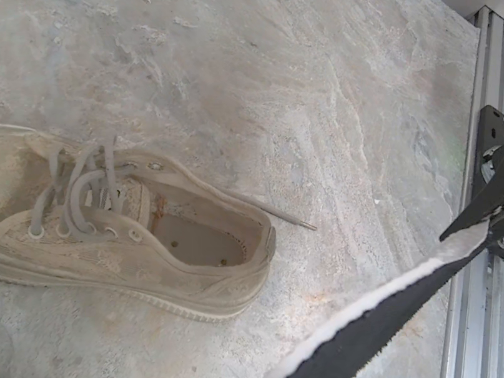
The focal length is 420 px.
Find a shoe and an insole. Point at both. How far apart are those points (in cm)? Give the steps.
Shoe: pixel (19, 206), depth ≈ 26.4 cm
Insole: pixel (198, 245), depth ≈ 30.6 cm
Offset across the image ≈ 11.3 cm
Depth offset = 30.6 - 26.4 = 4.2 cm
Straight-line distance = √(offset across the image² + depth offset²) = √(11.3² + 4.2²) = 12.1 cm
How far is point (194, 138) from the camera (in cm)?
37.3
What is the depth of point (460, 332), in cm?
40.0
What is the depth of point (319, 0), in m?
0.520
